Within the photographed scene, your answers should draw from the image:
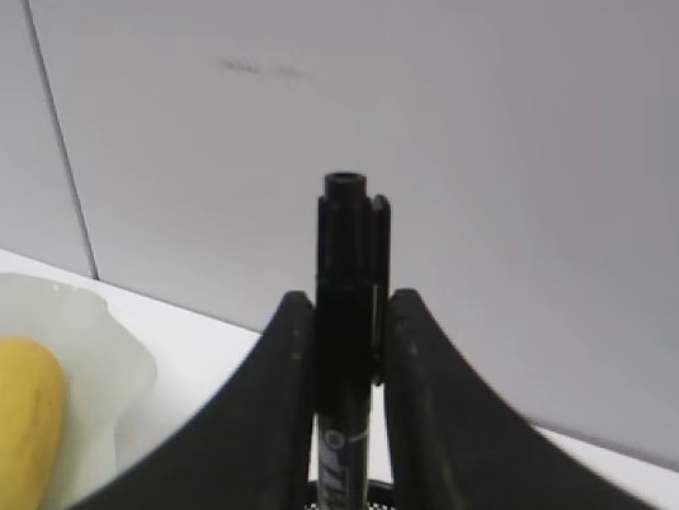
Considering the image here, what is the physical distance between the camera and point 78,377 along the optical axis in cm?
28.7

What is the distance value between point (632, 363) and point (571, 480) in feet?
0.735

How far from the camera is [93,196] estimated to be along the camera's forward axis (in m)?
0.350

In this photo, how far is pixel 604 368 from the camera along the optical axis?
271 millimetres

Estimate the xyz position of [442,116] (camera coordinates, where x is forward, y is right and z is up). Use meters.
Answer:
(0.243, 0.041, 0.055)

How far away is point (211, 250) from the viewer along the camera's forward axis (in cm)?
33.4

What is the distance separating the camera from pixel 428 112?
0.802 ft

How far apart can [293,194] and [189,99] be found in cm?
6.6

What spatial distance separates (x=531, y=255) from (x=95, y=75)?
0.729 feet

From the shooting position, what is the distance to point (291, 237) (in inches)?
12.07

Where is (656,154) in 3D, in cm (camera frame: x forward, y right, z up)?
(21.7, 11.2, 3.6)

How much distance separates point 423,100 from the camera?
0.243 meters

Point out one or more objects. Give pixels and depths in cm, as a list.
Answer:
- black pen (345, 315): 11.3 cm

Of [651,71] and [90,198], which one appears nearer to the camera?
[651,71]

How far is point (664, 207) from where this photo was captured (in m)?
0.225

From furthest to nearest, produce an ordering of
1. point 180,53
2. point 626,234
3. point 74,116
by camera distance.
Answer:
point 74,116
point 180,53
point 626,234

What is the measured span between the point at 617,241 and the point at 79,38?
259 millimetres

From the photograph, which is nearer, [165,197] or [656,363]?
[656,363]
